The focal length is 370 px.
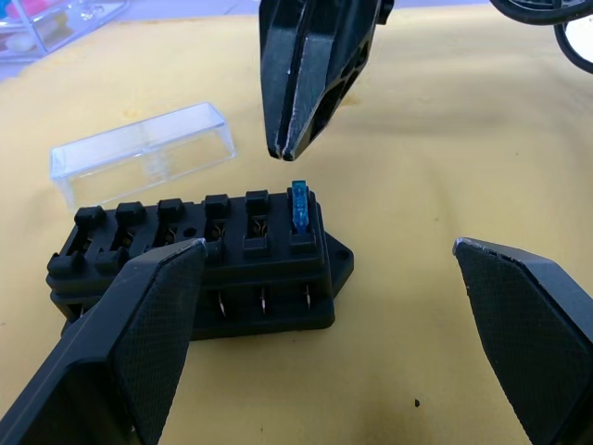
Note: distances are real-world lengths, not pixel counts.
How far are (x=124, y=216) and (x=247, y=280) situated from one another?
0.051 metres

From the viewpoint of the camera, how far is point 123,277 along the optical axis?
71 mm

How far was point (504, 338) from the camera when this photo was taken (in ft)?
0.259

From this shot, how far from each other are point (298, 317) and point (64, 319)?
9.5 cm

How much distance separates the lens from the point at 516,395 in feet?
0.245

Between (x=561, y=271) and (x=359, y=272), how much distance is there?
0.076 metres

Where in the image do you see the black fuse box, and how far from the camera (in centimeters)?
(264, 271), 11.7 centimeters

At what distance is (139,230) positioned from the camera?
0.416 ft

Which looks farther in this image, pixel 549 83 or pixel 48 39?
pixel 48 39

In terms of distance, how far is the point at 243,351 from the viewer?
4.82 inches

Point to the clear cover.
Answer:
(144, 153)

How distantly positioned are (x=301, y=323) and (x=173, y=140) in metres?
0.125

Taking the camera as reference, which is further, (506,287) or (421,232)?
(421,232)

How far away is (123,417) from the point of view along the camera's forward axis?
2.40 inches

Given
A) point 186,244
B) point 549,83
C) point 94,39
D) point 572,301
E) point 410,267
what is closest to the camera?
point 572,301

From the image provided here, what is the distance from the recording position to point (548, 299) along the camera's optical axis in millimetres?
66

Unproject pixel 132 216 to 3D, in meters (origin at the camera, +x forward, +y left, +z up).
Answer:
(0.129, 0.058, 0.001)

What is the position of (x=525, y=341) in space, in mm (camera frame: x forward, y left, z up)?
(71, -45, -24)

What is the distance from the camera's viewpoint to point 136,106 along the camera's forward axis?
27.5cm
